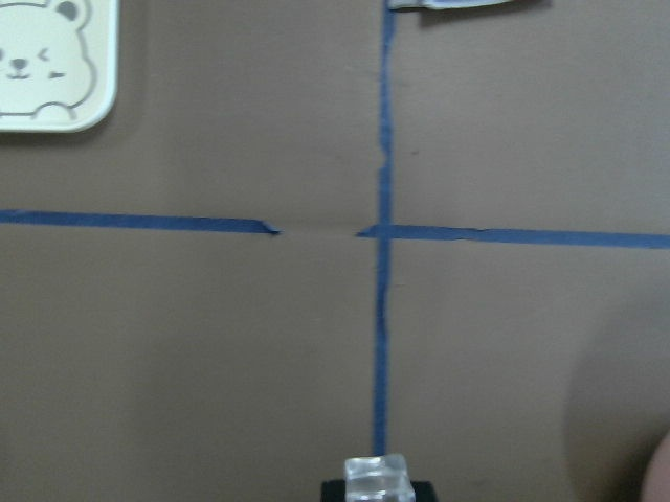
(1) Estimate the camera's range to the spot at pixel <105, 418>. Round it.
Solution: That's 34 cm.
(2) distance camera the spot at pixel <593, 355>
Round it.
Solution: The spot at pixel <593, 355> sits about 34 cm away.
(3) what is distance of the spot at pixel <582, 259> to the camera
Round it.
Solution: About 34 cm from the camera.
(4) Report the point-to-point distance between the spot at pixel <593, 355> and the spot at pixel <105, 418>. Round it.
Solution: It's about 34 cm.
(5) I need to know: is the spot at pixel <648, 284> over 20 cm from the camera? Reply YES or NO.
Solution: YES
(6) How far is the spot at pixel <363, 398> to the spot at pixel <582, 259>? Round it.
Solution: Somewhere around 18 cm.
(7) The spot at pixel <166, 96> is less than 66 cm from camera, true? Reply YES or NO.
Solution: YES
